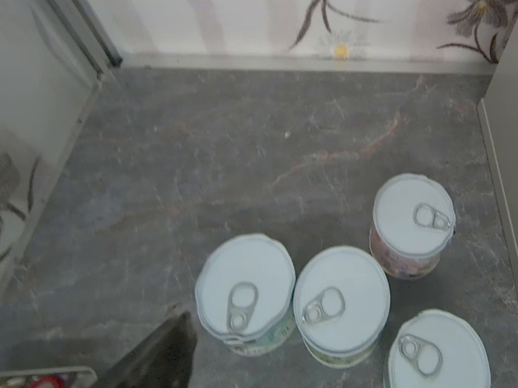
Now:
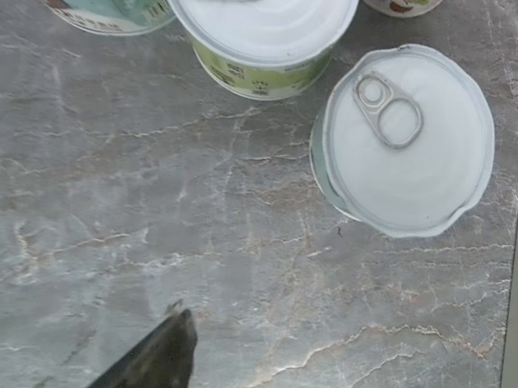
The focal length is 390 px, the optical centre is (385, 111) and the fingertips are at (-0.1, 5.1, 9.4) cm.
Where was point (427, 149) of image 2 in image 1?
[447, 370]
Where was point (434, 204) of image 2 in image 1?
out of view
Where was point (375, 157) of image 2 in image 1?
[421, 386]
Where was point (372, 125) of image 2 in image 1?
[413, 366]
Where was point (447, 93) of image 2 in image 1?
[450, 332]
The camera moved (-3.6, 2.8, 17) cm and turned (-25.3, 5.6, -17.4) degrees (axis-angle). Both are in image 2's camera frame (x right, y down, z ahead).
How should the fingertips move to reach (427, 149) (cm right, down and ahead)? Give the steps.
Match in image 1: (447, 370)
Lens distortion: small, but non-square pixels can throw off triangulation
Depth ≈ 16.2 cm
Right of the camera = (x − centre x) × depth ÷ focal length = (427 − 385) × 16.2 ÷ 390 = 1.7 cm
Down from the camera = (y − centre y) × depth ÷ focal length = (149 − 111) × 16.2 ÷ 390 = 1.6 cm
Offset = (right, down, depth) − fingertips = (1.7, 1.6, 16.2) − (-0.1, 5.1, 9.4) = (1.8, -3.5, 6.8) cm
Between the fingers? no
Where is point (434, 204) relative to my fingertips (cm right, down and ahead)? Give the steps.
Match in image 1: out of view, so can't triangulate
Depth ≈ 16.0 cm
Right of the camera ≈ 2.0 cm
Down from the camera ≈ 3.6 cm
Offset = (right, down, depth) − fingertips = (2.0, 3.6, 16.0) − (-0.1, 5.1, 9.4) = (2.1, -1.5, 6.6) cm
Between the fingers? no
